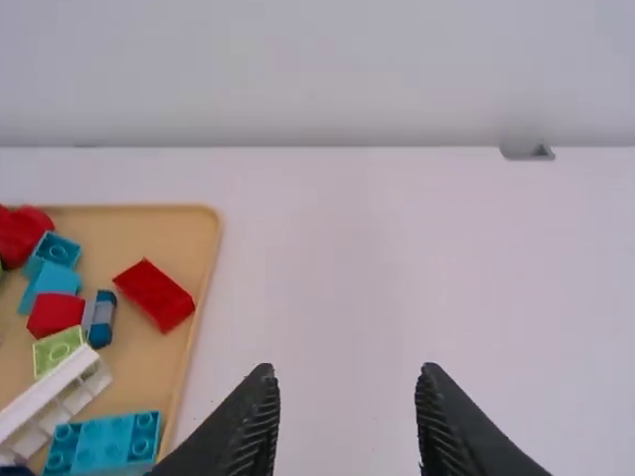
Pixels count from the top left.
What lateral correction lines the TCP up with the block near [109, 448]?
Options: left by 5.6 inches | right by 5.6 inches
left by 5.6 inches

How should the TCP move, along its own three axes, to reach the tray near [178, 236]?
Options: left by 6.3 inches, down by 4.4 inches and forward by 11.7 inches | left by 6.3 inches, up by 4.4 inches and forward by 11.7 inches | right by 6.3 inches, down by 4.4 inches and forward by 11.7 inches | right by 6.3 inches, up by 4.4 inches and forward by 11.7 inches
left by 6.3 inches, down by 4.4 inches and forward by 11.7 inches

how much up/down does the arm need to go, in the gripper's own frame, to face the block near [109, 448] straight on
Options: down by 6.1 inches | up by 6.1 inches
down by 6.1 inches

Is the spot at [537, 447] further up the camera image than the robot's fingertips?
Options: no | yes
no

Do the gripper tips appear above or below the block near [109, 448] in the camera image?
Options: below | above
above

